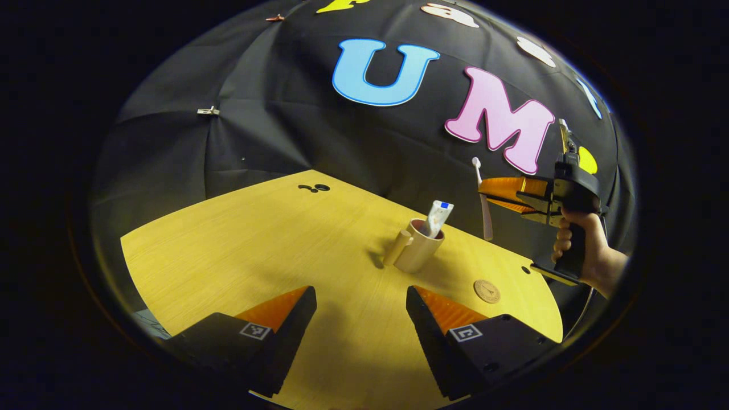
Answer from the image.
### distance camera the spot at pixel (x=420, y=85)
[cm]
39.7 centimeters or so.

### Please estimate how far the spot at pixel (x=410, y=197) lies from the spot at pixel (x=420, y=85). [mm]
423 millimeters

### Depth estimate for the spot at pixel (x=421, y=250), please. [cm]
That's 30.2 centimeters.

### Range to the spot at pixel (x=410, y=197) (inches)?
About 23.7 inches.

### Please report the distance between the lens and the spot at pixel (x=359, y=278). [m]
Around 0.280 meters.

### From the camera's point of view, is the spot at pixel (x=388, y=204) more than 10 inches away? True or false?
True.

